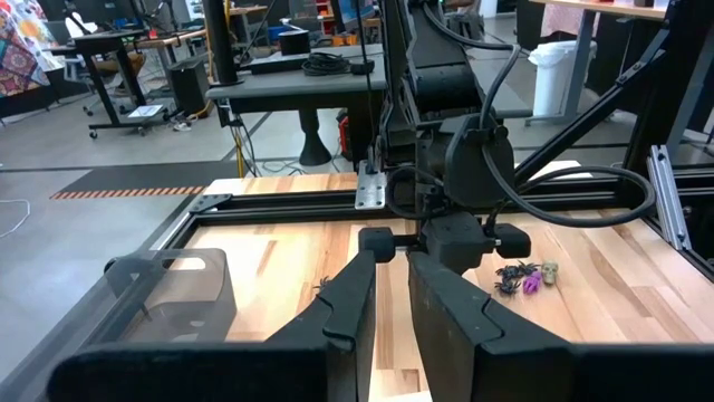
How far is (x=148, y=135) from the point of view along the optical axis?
386.1 cm

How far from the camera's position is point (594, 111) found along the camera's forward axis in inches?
19.71

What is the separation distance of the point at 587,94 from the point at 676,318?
3535mm

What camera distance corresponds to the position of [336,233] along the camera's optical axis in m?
0.58

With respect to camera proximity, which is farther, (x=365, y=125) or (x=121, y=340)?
(x=365, y=125)

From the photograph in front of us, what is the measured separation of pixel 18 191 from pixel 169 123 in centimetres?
153.7

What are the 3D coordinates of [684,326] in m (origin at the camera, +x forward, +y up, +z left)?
(0.382, -0.131, -0.347)

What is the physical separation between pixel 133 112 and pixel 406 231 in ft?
14.59

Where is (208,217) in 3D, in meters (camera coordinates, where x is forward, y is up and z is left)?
(0.633, -0.022, 0.267)

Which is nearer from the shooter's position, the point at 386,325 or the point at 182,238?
the point at 386,325

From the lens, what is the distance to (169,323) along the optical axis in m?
0.45

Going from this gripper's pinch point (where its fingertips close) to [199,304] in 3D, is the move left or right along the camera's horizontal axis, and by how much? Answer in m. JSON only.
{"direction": "left", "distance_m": 0.219}

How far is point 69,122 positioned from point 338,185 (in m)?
5.36

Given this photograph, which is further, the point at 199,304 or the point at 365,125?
the point at 365,125

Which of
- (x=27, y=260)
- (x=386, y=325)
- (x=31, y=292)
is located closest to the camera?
(x=386, y=325)

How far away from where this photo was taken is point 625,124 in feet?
10.12

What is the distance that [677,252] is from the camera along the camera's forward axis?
48.0cm

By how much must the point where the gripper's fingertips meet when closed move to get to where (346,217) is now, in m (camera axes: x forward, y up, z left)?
(0.501, -0.002, 0.033)

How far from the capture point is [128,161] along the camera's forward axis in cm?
329.3

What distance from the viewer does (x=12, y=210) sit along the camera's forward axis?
2673mm

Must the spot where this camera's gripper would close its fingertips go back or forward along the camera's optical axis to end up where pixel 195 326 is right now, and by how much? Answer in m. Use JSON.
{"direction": "forward", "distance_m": 0.333}

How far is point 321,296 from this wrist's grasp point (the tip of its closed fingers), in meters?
0.04

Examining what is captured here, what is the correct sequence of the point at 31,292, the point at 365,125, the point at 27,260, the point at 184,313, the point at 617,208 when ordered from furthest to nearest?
the point at 27,260 → the point at 31,292 → the point at 365,125 → the point at 617,208 → the point at 184,313

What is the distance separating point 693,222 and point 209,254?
2.388ft

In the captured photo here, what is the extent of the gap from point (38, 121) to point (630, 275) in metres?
6.36

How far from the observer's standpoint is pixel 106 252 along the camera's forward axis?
2.12 metres

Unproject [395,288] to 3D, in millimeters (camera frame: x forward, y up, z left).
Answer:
(469, -109, -46)
